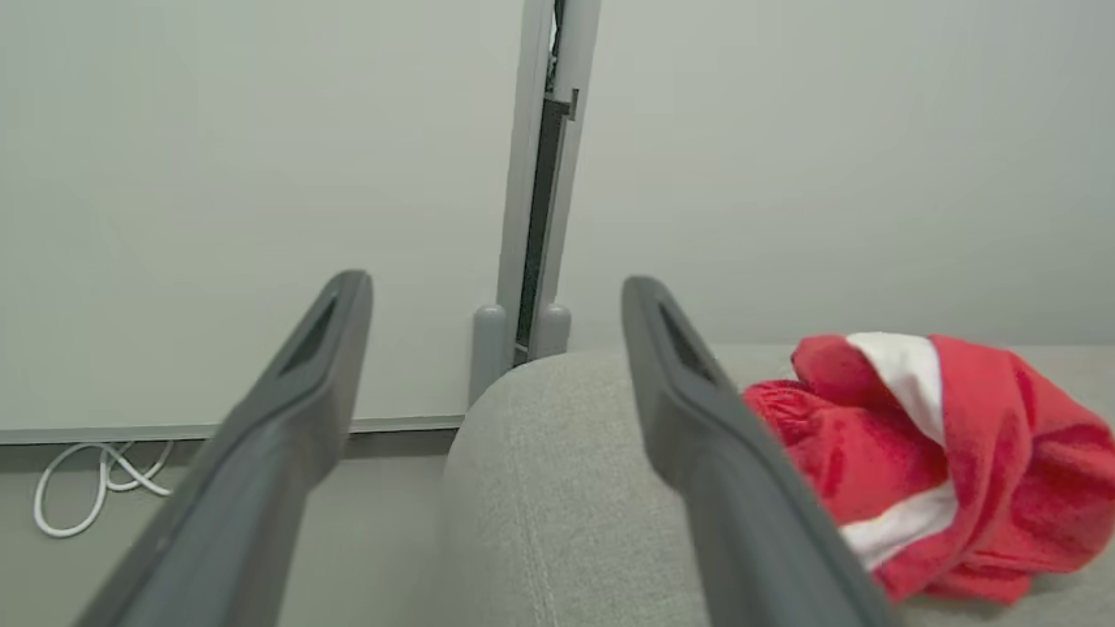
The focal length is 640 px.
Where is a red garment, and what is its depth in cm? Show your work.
Pixel: (920, 422)
Edge pixels: (870, 334), (1040, 571)
Size in the image = √((1040 − 870)² + (571 − 334)²) = 292 px
True size ≈ 11.7 cm
Distance = focal length × true size / size in the image = 640 × 11.7 / 292 = 25.6 cm
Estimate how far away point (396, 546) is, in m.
0.727
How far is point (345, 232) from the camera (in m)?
0.700
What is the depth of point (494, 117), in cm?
67.4
